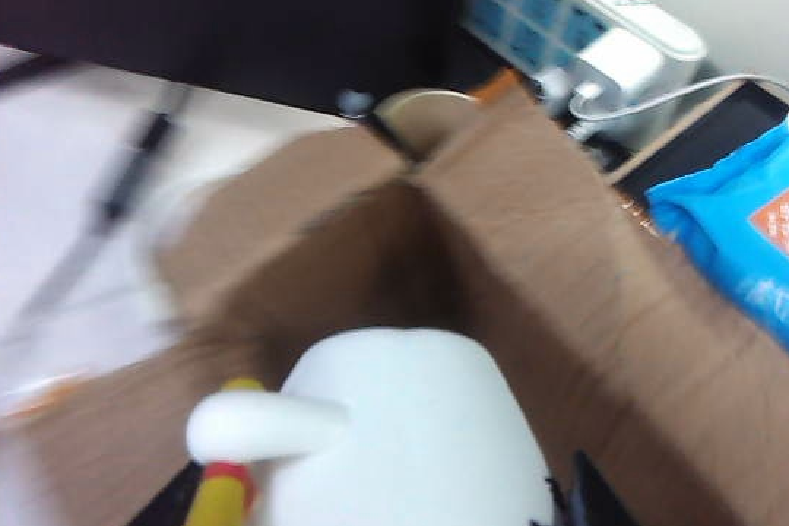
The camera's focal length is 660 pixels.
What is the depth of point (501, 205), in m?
0.244
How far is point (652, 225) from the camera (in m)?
0.248
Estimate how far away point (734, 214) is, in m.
0.257
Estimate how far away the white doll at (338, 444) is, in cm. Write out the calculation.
True size ≈ 4.6 cm
Edges: (187, 444), (536, 444)
Size in pixels = 536 - 187 = 349 px
Distance = focal length * true size / size in pixels = 660 * 4.6 / 349 = 8.7 cm
